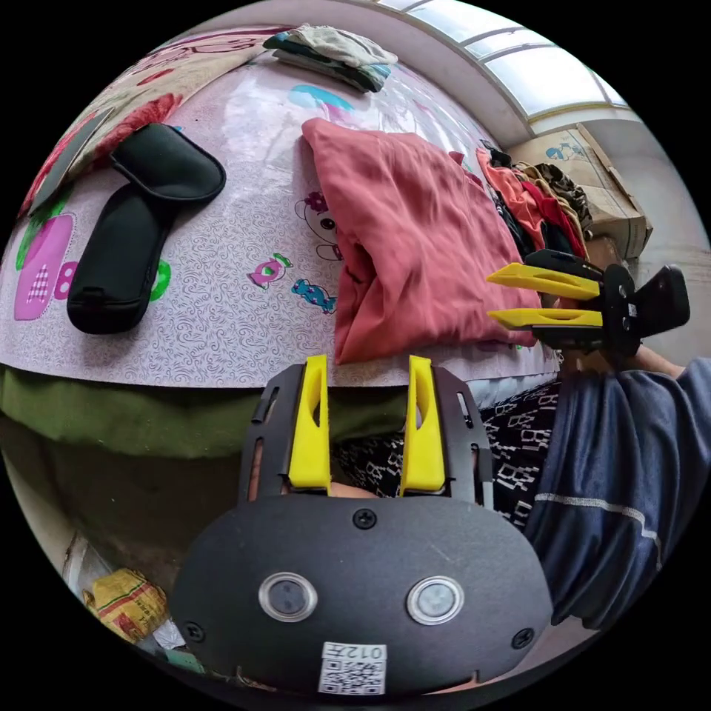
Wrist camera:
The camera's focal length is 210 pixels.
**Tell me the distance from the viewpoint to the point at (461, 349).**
0.340 meters

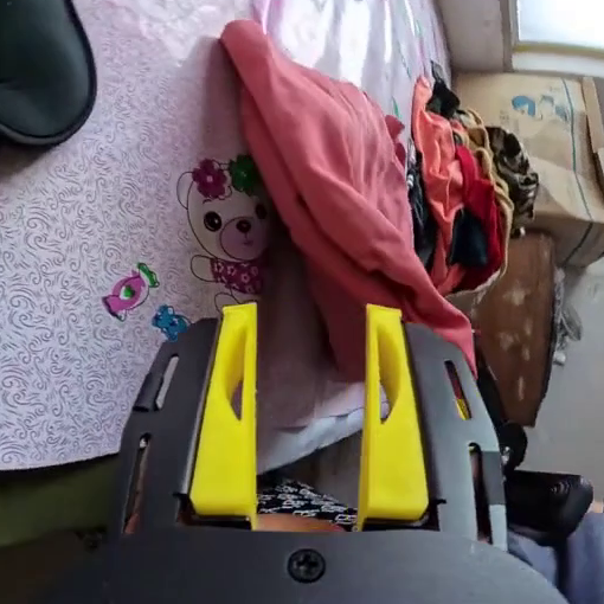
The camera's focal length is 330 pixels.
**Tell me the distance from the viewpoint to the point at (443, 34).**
1.685 meters

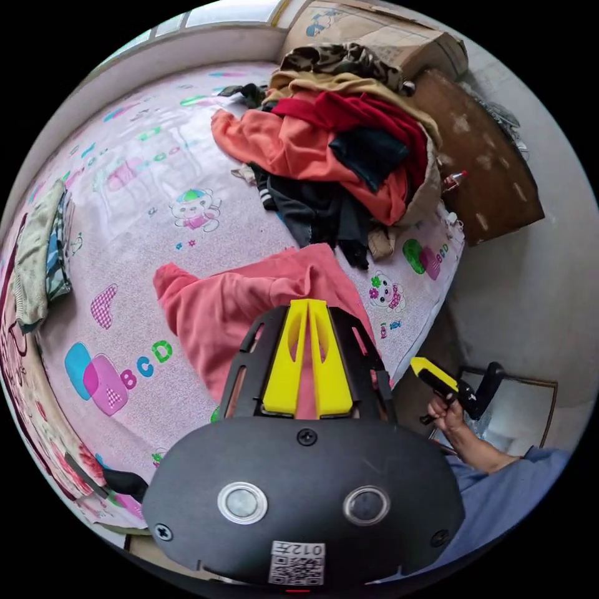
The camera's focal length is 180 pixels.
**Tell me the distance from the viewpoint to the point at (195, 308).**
0.245 meters

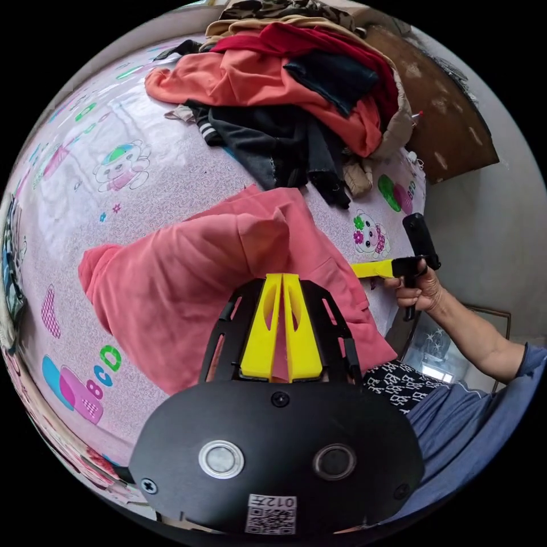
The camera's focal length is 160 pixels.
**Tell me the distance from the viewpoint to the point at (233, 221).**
0.126 meters

